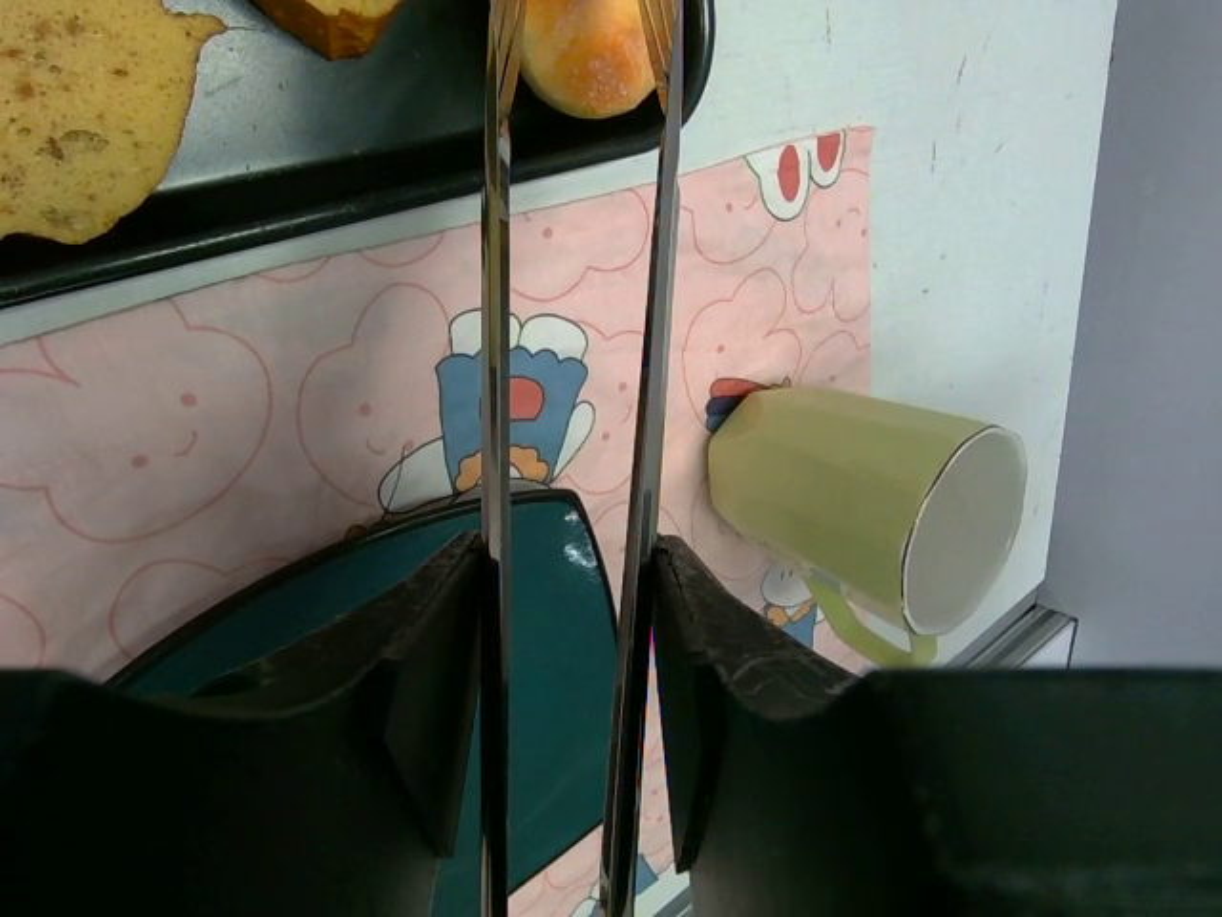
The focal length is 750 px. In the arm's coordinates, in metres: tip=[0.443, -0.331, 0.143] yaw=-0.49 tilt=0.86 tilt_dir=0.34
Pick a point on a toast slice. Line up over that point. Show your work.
Toast slice: pixel (96, 71)
Going straight down, the gripper lands at: (351, 432)
Error right in the image ≈ -0.057 m
Error up in the image ≈ 0.094 m
Image right, in the arm's axes = (cos(yaw), sin(yaw)) = (cos(-0.49), sin(-0.49)) = (0.882, -0.471)
Image up, in the arm's axes = (-sin(yaw), cos(yaw)) = (0.471, 0.882)
Move = error right · image right + error up · image up = -0.057 · (0.882, -0.471) + 0.094 · (0.471, 0.882) = (-0.006, 0.110) m
Target = tip + move = (0.443, -0.331) + (-0.006, 0.110) = (0.437, -0.221) m
Length of the move = √((-0.006)² + 0.110²) = 0.110 m
Lined up before the move (within 0.02 m)? 0.110 ≥ 0.02, so no
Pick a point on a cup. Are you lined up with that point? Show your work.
Cup: pixel (888, 501)
Going straight down, the gripper lands at: (351, 432)
Error right in the image ≈ 0.150 m
Error up in the image ≈ -0.028 m
Image right, in the arm's axes = (cos(yaw), sin(yaw)) = (cos(-0.49), sin(-0.49)) = (0.882, -0.471)
Image up, in the arm's axes = (-sin(yaw), cos(yaw)) = (0.471, 0.882)
Move = error right · image right + error up · image up = 0.150 · (0.882, -0.471) + (-0.028) · (0.471, 0.882) = (0.119, -0.095) m
Target = tip + move = (0.443, -0.331) + (0.119, -0.095) = (0.562, -0.426) m
Length of the move = √(0.119² + (-0.095)²) = 0.152 m
Lined up (within 0.02 m)? 0.152 ≥ 0.02, so no
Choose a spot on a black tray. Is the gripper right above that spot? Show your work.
Black tray: pixel (302, 144)
Going straight down, the gripper lands at: (351, 432)
Error right in the image ≈ -0.008 m
Error up in the image ≈ 0.084 m
Image right, in the arm's axes = (cos(yaw), sin(yaw)) = (cos(-0.49), sin(-0.49)) = (0.882, -0.471)
Image up, in the arm's axes = (-sin(yaw), cos(yaw)) = (0.471, 0.882)
Move = error right · image right + error up · image up = -0.008 · (0.882, -0.471) + 0.084 · (0.471, 0.882) = (0.033, 0.078) m
Target = tip + move = (0.443, -0.331) + (0.033, 0.078) = (0.476, -0.253) m
Length of the move = √(0.033² + 0.078²) = 0.085 m
Lined up (within 0.02 m)? 0.085 ≥ 0.02, so no
